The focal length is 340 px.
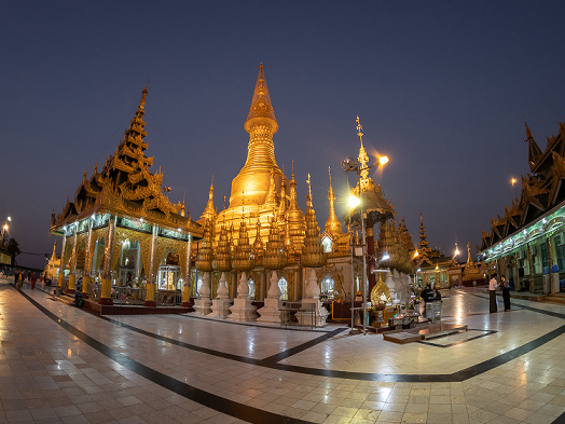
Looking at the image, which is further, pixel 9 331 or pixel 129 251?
pixel 129 251

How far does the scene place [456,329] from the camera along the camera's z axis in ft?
29.5

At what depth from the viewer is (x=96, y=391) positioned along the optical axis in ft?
12.9

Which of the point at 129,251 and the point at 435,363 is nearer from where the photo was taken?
the point at 435,363

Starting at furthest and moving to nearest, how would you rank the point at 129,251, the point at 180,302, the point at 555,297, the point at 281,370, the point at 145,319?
the point at 129,251 > the point at 180,302 > the point at 555,297 > the point at 145,319 > the point at 281,370

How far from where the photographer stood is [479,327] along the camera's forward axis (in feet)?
31.0

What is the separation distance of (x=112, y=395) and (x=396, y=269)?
52.2 feet

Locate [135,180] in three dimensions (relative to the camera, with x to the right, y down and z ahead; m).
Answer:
(-9.52, -2.01, 20.97)

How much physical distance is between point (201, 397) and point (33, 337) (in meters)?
5.08

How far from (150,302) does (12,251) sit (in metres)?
60.0

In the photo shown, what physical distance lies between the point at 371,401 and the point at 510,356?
3229mm

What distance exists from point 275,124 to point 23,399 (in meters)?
33.4

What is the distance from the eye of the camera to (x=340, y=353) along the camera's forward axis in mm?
6758

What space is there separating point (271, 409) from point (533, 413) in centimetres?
259

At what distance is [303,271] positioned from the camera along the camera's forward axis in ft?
62.2

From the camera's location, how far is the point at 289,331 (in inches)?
402

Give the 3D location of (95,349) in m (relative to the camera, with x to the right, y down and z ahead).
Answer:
(-3.66, 2.67, 6.29)

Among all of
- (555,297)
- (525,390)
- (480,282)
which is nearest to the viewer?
(525,390)

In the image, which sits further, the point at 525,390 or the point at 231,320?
the point at 231,320

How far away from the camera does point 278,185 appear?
1235 inches

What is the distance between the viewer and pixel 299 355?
6586 mm

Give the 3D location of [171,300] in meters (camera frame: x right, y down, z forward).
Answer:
(-6.24, 4.95, 18.40)

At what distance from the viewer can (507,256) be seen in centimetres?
2757
